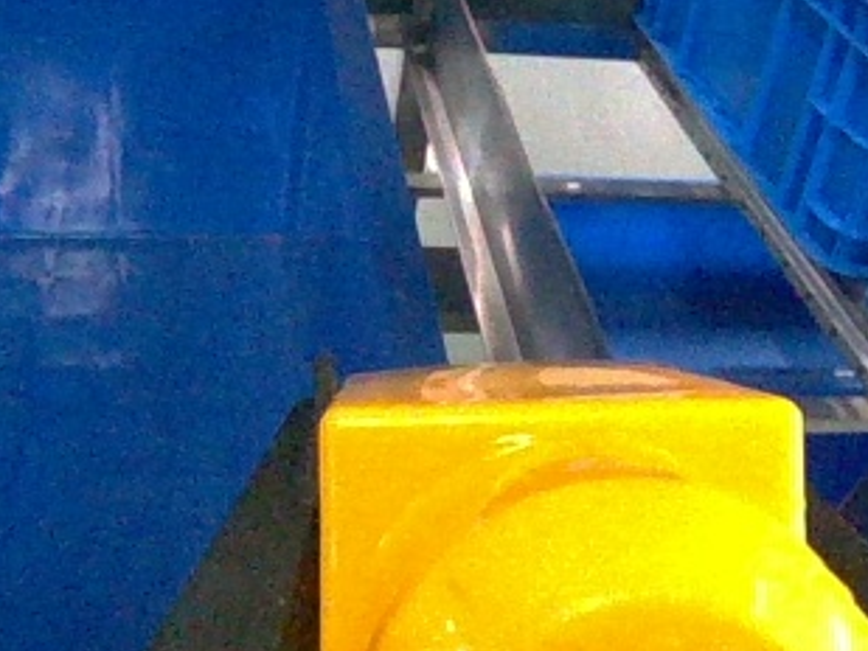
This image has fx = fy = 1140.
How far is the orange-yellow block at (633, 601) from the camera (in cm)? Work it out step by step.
Real span ~ 3.1 cm
Opposite edges: (321, 601), (855, 601)
Apparent span = 855 - 321 = 534 px
Depth = focal length * real span / apparent span = 1140 * 3.1 / 534 = 6.6 cm
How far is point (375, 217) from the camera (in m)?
0.374
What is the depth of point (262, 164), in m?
0.591
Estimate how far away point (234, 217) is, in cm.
60.6
